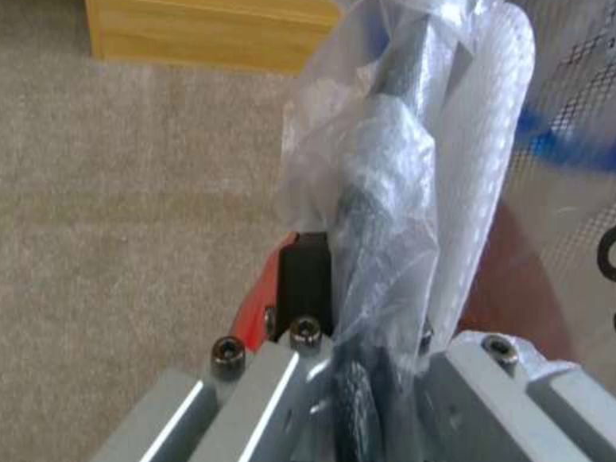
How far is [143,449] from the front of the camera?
0.232 ft

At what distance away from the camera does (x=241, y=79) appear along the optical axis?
0.709m

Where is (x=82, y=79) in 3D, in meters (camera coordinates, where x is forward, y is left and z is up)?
(0.614, 0.363, 0.182)

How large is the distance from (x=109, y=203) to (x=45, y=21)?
32.3cm

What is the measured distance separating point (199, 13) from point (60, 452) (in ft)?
1.666

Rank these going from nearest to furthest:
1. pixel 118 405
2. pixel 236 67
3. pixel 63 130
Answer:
pixel 118 405, pixel 63 130, pixel 236 67

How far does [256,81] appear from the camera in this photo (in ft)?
2.355

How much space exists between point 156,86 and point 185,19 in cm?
9.6

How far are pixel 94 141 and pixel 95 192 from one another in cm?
7.5

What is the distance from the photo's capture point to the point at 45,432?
384 mm

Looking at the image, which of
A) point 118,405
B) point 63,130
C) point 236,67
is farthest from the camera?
point 236,67

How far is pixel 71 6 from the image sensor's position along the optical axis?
27.07 inches

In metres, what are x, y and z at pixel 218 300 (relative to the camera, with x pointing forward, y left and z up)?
(0.501, 0.116, -0.068)

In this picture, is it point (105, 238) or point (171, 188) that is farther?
point (171, 188)

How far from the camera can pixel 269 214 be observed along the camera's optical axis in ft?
1.925

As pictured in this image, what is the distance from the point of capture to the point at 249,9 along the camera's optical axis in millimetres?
652

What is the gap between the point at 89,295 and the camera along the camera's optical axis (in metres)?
0.460

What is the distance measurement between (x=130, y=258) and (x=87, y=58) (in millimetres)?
315

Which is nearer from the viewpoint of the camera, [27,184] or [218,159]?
[27,184]

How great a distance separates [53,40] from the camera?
25.11 inches

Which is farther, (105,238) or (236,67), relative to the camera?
(236,67)

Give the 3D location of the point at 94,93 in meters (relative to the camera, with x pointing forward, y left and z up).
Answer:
(0.608, 0.340, 0.164)

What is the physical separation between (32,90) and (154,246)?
0.286 m
